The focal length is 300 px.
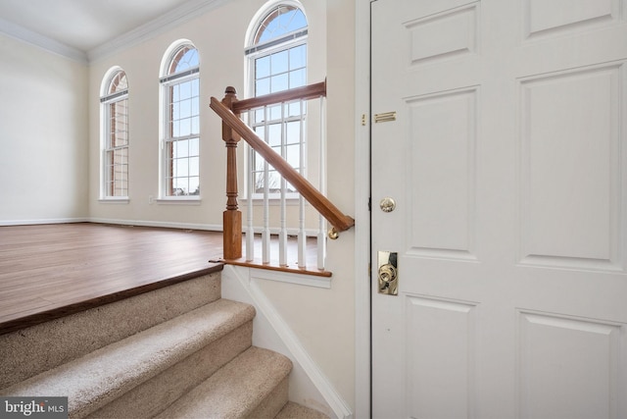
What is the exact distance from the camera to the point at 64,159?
5402mm

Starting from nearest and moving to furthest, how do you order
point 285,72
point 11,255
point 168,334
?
point 168,334, point 11,255, point 285,72

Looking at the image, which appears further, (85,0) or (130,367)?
(85,0)

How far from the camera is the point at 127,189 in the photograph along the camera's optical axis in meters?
5.24

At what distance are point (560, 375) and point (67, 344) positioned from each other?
178 cm

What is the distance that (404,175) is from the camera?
128 centimetres

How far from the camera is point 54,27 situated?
484cm

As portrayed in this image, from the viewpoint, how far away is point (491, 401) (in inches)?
46.0

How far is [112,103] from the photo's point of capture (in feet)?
18.1

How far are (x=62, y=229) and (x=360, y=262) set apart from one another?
16.7ft

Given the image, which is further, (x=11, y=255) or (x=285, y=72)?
(x=285, y=72)

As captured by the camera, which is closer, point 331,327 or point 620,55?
point 620,55

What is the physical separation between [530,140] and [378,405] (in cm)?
127

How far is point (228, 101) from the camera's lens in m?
1.76

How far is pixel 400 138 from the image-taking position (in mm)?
1286

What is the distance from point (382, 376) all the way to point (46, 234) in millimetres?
4505

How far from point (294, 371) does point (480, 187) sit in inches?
49.7

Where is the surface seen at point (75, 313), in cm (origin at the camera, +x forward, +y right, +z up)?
(113, -89, -39)

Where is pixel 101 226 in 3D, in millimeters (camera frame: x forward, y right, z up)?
(5059, -3574, -281)

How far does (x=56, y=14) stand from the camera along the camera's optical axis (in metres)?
4.48

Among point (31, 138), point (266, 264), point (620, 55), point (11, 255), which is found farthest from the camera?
point (31, 138)

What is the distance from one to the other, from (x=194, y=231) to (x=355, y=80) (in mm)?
3550

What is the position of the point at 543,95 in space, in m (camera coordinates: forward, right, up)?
(1.07, 0.82, 0.40)
